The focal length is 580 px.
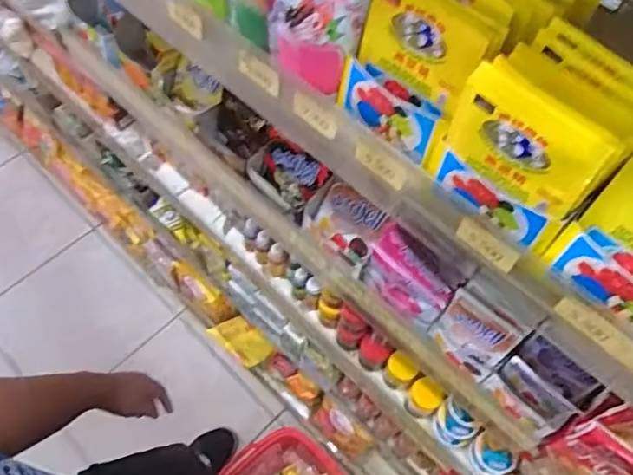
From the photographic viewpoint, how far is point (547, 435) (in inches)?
23.96

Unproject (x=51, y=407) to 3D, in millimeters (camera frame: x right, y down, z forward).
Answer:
(-285, 183, 621)

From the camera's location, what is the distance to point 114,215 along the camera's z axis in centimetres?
160.7

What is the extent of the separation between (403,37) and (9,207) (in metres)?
1.938

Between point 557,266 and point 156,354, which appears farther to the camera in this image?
point 156,354

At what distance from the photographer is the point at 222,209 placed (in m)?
1.039

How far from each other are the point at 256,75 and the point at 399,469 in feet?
3.495

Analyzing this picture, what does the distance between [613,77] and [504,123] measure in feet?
0.290

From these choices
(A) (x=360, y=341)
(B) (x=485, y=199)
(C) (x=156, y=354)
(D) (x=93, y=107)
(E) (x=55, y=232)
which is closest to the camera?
(B) (x=485, y=199)

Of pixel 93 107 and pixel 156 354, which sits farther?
pixel 156 354

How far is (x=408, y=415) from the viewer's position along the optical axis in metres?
0.896

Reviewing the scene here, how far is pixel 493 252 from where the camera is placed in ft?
1.493

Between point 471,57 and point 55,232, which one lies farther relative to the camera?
point 55,232

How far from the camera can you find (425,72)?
45.1cm

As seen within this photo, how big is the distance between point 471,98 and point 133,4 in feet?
1.465

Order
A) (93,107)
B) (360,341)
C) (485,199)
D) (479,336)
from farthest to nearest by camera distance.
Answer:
(93,107)
(360,341)
(479,336)
(485,199)

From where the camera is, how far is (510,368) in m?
0.629

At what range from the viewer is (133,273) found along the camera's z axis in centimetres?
184.3

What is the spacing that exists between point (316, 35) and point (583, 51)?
0.203m

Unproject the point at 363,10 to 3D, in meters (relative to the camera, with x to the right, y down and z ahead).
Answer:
(0.037, -0.179, 0.455)

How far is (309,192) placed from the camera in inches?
29.09

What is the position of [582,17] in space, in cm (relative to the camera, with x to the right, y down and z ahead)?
(21.4, -17.7, 46.5)

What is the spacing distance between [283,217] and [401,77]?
1.065 feet
